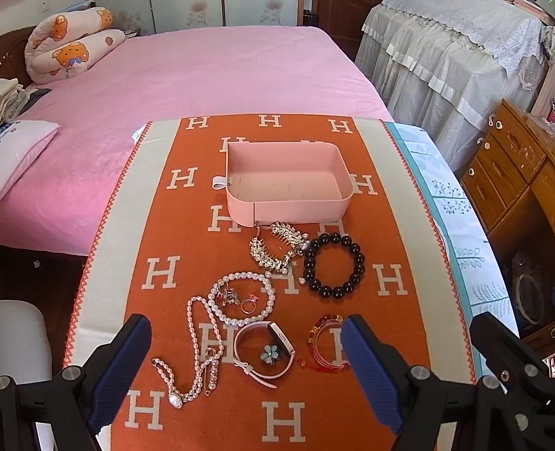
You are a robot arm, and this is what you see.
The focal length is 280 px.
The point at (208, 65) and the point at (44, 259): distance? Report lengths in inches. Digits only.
47.7
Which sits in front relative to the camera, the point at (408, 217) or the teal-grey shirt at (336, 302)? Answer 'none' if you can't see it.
none
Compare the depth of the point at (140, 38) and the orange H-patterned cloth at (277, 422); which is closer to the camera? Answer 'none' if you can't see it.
orange H-patterned cloth at (277, 422)
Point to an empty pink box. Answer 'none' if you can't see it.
(288, 183)
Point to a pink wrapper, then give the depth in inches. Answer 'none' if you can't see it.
none
